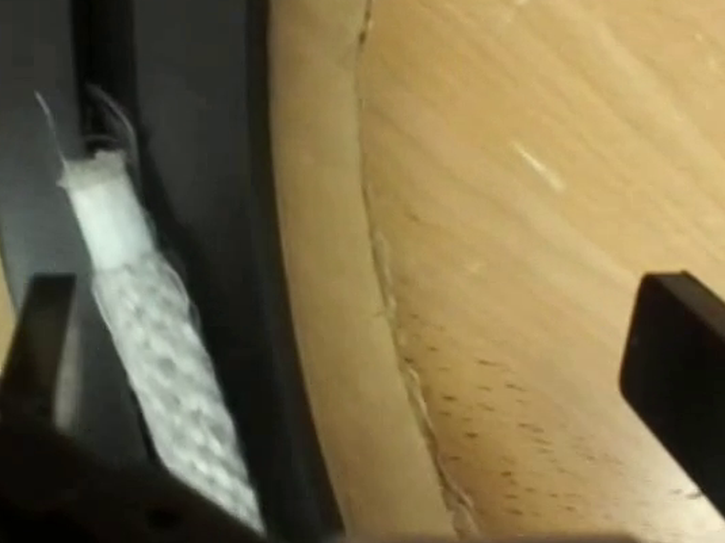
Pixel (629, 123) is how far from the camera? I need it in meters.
around 0.257 m
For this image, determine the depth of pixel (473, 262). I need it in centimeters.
around 27.5 cm
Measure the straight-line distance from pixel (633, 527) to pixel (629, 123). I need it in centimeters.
around 11.9 cm
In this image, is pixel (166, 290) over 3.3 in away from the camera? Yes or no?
yes
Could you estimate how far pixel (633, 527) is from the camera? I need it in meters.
around 0.302 m
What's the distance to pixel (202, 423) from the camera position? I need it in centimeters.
around 21.3 cm
